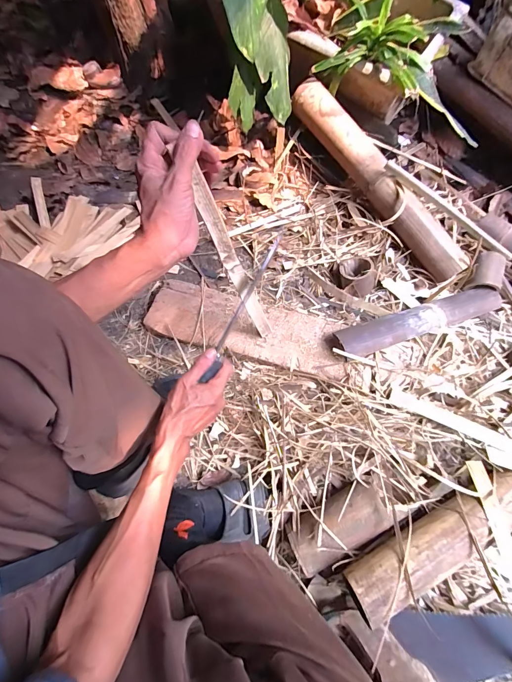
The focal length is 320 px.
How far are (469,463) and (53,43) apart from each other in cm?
190.7

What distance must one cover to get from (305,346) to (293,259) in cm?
23.1

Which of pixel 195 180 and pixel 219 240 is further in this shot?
pixel 219 240

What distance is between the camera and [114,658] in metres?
0.287

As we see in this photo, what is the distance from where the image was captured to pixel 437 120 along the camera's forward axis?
835 mm

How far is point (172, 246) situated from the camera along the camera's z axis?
32.8 centimetres

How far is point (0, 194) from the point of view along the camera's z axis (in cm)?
90.6

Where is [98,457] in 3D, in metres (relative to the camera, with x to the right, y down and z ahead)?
(-0.194, 0.144, 0.395)

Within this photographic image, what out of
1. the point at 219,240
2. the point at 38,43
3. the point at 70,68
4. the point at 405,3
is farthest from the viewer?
the point at 38,43

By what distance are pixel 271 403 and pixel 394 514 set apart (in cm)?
27.2

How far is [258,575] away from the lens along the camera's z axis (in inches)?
15.28

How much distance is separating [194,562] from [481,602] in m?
0.468

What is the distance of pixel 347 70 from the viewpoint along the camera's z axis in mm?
724

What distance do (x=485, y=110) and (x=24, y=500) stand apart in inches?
43.70

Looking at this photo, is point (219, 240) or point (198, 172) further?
point (219, 240)

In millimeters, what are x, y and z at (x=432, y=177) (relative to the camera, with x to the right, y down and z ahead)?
(462, -428, 843)

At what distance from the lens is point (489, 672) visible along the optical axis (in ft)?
1.438

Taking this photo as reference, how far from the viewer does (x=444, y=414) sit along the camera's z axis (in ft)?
1.865

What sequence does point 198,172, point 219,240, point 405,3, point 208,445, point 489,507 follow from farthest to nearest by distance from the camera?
point 405,3
point 208,445
point 489,507
point 219,240
point 198,172

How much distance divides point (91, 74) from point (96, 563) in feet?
4.531

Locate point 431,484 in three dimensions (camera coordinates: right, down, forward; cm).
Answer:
(29.3, 24.0, 53.6)

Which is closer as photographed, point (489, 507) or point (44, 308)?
point (44, 308)

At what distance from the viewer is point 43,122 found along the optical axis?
1019 mm
